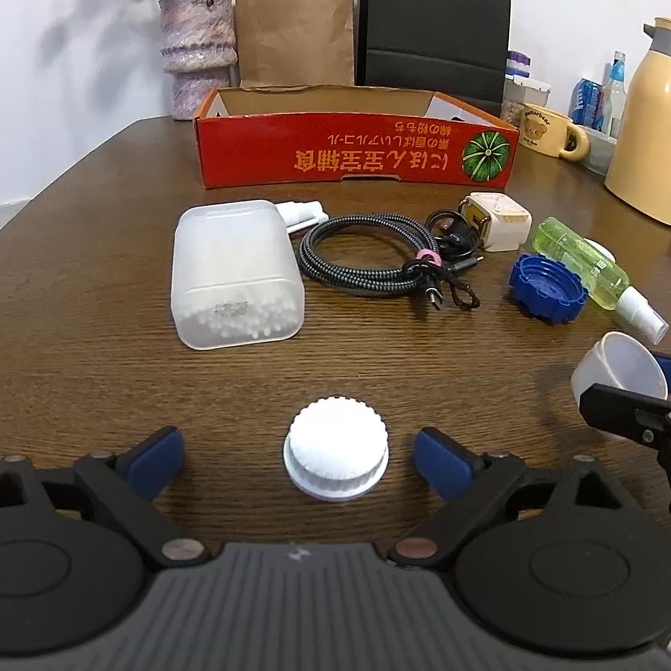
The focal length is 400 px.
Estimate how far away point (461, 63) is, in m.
0.527
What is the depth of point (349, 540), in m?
0.129
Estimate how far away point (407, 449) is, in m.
0.157
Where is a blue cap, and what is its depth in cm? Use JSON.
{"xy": [554, 294], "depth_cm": 22.0}
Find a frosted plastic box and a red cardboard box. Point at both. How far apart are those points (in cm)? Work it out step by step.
Frosted plastic box: at (236, 290), depth ≈ 18.1 cm
Red cardboard box: at (307, 133), depth ≈ 32.6 cm
Difference in the image plane ≈ 16.3 cm
Depth difference = 32.6 - 18.1 = 14.5 cm
Total distance = √(difference in the image plane² + depth difference²) = √(16.3² + 14.5²) = 21.8 cm
